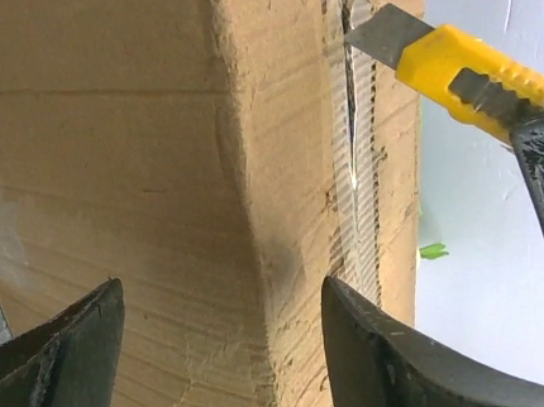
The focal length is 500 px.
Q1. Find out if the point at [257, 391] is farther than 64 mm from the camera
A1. yes

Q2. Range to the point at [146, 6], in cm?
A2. roughly 11.1 cm

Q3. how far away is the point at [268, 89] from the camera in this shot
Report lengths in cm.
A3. roughly 12.2 cm

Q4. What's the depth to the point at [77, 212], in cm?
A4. roughly 16.3 cm

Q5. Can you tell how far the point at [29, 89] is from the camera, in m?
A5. roughly 0.149 m

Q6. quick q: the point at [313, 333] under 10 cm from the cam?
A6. no

